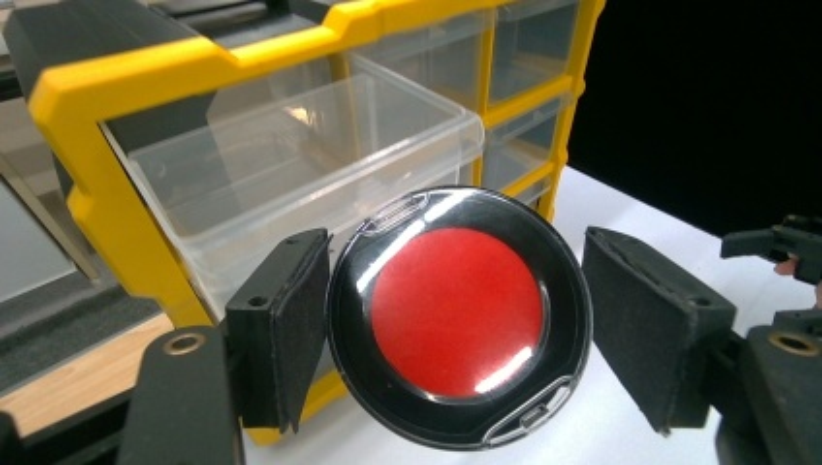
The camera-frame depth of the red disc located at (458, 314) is 8.0 cm.
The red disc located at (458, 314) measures 3.3 cm across.
